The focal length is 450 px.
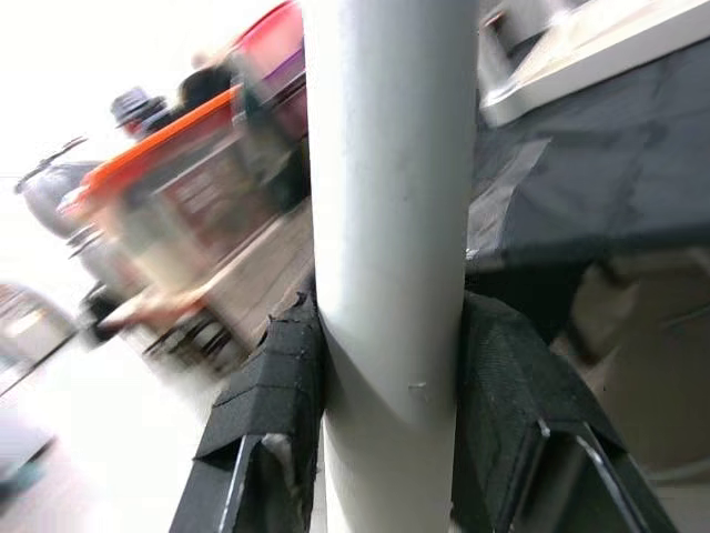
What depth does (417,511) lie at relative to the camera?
9.4cm

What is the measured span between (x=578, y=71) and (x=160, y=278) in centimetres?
78.7

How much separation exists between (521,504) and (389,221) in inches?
1.81

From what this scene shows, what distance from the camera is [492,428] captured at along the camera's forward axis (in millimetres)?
69

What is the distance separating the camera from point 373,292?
0.077 meters

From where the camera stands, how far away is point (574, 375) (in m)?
0.065

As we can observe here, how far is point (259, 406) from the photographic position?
64 mm

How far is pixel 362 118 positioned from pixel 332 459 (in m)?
0.070

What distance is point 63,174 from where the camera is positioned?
115.6 cm

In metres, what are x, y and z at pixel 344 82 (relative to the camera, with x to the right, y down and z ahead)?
(-0.002, -0.029, 0.071)

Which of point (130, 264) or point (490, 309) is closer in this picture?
point (490, 309)

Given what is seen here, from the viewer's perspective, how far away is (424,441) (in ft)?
0.286

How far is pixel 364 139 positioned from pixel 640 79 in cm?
58.0

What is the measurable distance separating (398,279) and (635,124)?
46.1 centimetres

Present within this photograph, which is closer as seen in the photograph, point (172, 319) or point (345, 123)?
point (345, 123)

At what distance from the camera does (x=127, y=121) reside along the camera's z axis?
2.985 feet

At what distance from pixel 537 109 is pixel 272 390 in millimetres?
661

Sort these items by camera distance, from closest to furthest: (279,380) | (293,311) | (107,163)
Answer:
(279,380) < (293,311) < (107,163)

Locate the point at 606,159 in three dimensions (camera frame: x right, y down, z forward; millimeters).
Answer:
(225, -96, 406)

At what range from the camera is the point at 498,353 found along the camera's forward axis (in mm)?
72

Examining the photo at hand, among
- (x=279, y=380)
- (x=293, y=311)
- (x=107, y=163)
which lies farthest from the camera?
(x=107, y=163)

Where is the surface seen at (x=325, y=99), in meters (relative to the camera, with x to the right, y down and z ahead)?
(-0.005, -0.027, 0.074)

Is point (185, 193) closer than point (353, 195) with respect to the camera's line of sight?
No
